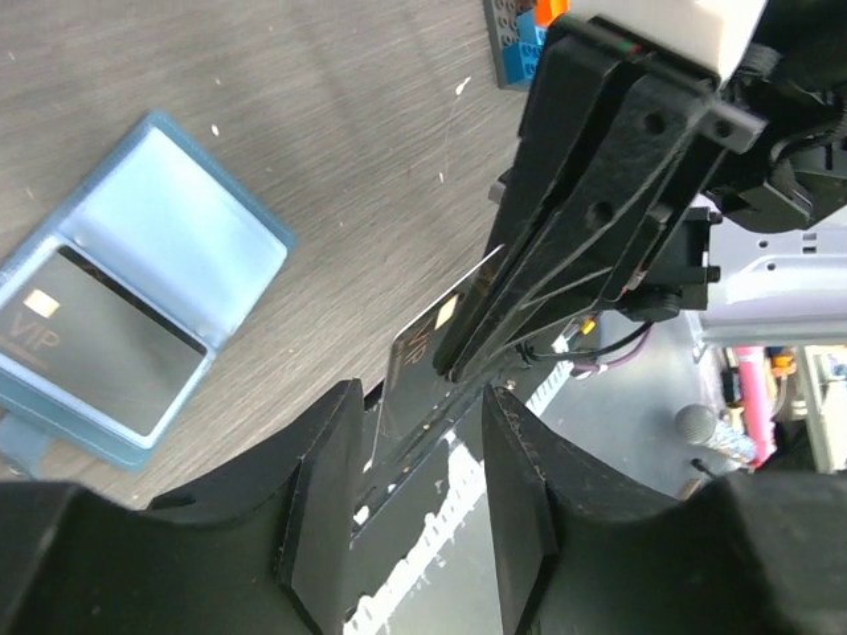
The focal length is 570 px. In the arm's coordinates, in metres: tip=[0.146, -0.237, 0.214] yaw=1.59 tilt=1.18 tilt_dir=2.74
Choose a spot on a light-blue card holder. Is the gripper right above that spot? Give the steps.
Light-blue card holder: pixel (163, 224)
Going straight down, the gripper lands at: (153, 391)
Offset right in the image ≈ -0.002 m
Offset up in the image ≈ 0.084 m
Image right, in the arm's axes = (cos(yaw), sin(yaw)) = (cos(1.59), sin(1.59)) = (-0.019, 1.000)
Image up, in the arm's axes = (-sin(yaw), cos(yaw)) = (-1.000, -0.019)
Move = offset right · image right + offset up · image up = -0.002 · (-0.019, 1.000) + 0.084 · (-1.000, -0.019) = (-0.084, -0.004) m
Goal = tip + move = (0.146, -0.237) + (-0.084, -0.004) = (0.062, -0.241) m
Distance to move = √((-0.084)² + (-0.004)²) = 0.084 m
Lined up (within 0.02 m)? 0.084 ≥ 0.02, so no
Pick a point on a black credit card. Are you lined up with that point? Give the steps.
Black credit card: pixel (73, 327)
Going straight down, the gripper lands at: (153, 391)
Offset right in the image ≈ -0.037 m
Offset up in the image ≈ 0.029 m
Image right, in the arm's axes = (cos(yaw), sin(yaw)) = (cos(1.59), sin(1.59)) = (-0.019, 1.000)
Image up, in the arm's axes = (-sin(yaw), cos(yaw)) = (-1.000, -0.019)
Move = offset right · image right + offset up · image up = -0.037 · (-0.019, 1.000) + 0.029 · (-1.000, -0.019) = (-0.028, -0.038) m
Goal = tip + move = (0.146, -0.237) + (-0.028, -0.038) = (0.118, -0.275) m
Distance to move = √((-0.028)² + (-0.038)²) = 0.047 m
Lined up (within 0.02 m)? 0.047 ≥ 0.02, so no
